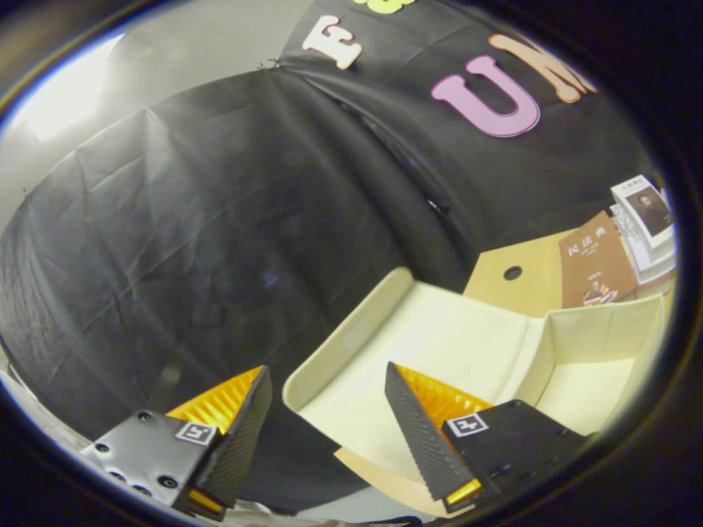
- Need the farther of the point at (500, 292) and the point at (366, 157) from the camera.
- The point at (366, 157).
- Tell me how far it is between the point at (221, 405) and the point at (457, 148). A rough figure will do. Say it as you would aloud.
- Thirty-five inches.
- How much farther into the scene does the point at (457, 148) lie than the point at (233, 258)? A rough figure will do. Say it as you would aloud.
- Five inches.
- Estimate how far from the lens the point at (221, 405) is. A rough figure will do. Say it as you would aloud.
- Three inches.
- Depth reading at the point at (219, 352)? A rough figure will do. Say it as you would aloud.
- Nineteen inches.
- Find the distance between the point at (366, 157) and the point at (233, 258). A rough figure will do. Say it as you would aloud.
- Twenty-three inches.
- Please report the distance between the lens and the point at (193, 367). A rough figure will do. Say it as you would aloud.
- Eighteen inches.
